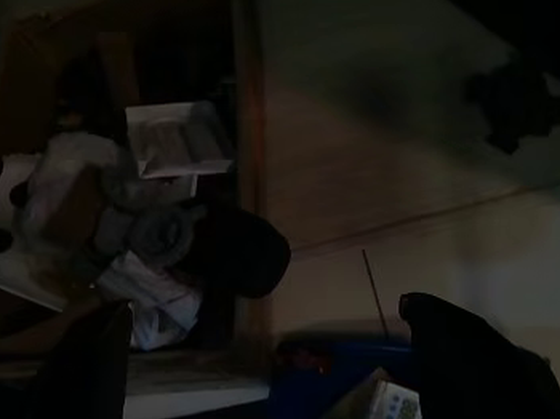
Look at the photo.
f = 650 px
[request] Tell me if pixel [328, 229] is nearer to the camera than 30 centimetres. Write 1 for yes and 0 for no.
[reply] 0
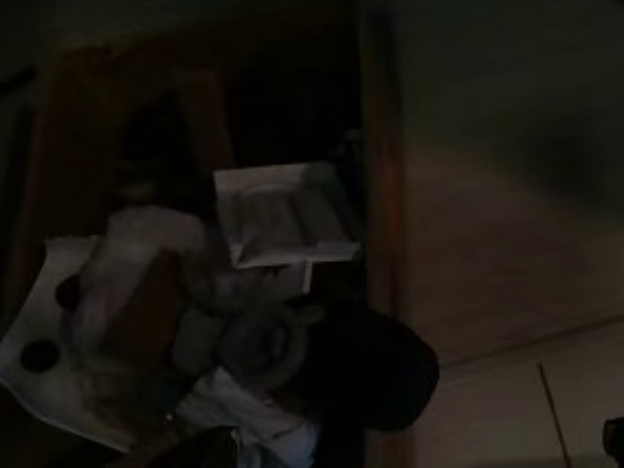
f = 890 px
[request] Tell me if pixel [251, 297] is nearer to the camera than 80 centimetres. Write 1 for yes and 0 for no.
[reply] 1
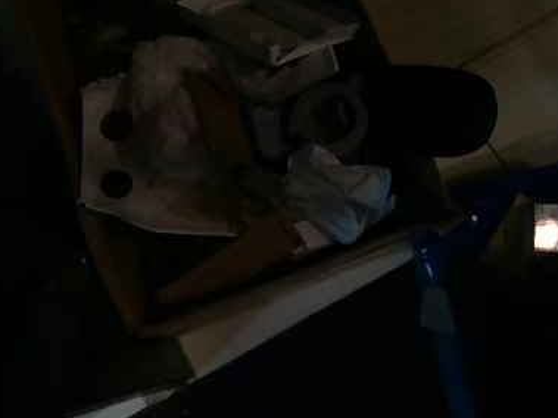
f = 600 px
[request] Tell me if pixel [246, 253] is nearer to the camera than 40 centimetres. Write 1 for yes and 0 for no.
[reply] 0
